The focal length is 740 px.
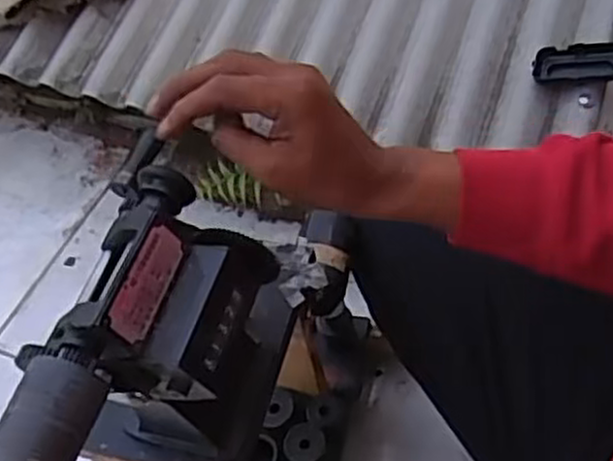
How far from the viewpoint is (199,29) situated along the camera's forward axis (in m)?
1.103

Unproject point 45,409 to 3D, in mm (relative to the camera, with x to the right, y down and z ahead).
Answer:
(-128, 87, 391)

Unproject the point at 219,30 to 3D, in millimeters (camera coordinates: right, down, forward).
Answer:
(-129, -299, 1106)

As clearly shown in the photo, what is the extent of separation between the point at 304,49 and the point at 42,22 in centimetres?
39.8

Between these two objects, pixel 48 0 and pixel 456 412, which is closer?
pixel 456 412

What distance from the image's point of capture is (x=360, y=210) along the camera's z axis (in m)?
0.494

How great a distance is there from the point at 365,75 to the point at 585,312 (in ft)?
1.682

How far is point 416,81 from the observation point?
38.85 inches

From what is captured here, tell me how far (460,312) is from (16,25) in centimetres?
87.5

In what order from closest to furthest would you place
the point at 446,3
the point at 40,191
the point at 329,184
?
1. the point at 329,184
2. the point at 446,3
3. the point at 40,191

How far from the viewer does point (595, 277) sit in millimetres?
497

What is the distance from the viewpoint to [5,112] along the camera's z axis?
137.3 cm

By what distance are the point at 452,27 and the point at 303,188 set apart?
2.094ft

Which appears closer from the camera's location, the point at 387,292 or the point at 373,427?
the point at 387,292

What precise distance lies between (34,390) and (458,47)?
0.779 metres

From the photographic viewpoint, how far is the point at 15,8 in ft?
3.730

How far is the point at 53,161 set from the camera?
1.279m

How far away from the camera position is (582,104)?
0.897 metres

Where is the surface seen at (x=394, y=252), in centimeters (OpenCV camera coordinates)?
(8.0, 2.0, 67.6)

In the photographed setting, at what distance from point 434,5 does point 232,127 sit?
2.218 ft

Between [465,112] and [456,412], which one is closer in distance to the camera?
[456,412]

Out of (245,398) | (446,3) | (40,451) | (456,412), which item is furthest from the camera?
(446,3)

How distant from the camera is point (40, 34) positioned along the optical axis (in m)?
1.143
